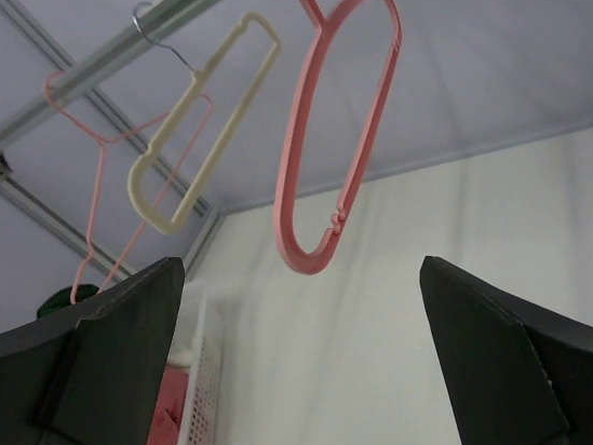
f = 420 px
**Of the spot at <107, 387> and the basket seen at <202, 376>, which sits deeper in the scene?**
basket seen at <202, 376>

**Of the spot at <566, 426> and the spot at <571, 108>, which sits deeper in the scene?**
spot at <571, 108>

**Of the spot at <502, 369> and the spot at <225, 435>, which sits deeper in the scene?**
spot at <225, 435>

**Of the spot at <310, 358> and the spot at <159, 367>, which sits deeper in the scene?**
spot at <310, 358>

